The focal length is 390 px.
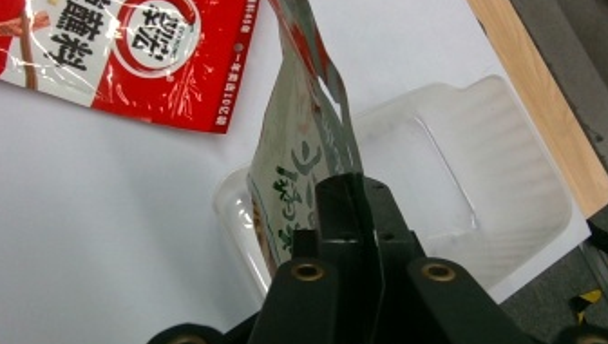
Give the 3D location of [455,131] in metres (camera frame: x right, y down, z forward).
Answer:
(0.136, -0.036, 0.349)

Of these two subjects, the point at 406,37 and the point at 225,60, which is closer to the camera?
the point at 225,60

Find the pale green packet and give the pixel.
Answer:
[297, 163]

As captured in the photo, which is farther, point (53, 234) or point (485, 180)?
point (485, 180)

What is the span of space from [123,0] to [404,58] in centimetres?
25.2

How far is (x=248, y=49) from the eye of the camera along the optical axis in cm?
34.1

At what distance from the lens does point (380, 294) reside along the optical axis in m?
0.07

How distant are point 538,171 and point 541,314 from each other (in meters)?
1.03

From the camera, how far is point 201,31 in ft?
1.07

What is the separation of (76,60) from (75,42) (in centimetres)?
1.4

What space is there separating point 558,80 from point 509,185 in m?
1.25

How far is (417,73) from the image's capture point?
386 mm

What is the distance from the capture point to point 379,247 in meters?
0.08

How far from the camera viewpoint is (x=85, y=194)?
277 mm

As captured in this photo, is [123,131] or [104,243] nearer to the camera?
[104,243]

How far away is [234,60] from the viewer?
0.32 m

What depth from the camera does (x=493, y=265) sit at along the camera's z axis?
0.971ft

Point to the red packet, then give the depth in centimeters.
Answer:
(111, 38), 30.6 centimeters

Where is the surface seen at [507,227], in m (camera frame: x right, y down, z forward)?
(0.173, 0.047, 0.326)

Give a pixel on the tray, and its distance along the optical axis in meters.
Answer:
(493, 183), 0.337 meters
